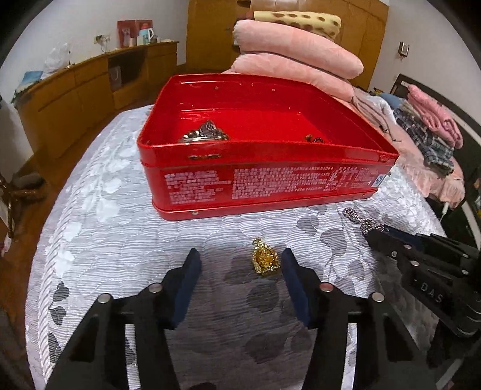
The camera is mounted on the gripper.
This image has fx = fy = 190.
To fit around the gold pendant near column 264, row 256, the fingers should spread 1.8 centimetres.
The vector from the grey patterned cloth near column 104, row 240 to the red tin box near column 268, row 167 has a length of 13.9 centimetres.
The grey patterned cloth near column 104, row 240 sits 11.8 centimetres from the camera.
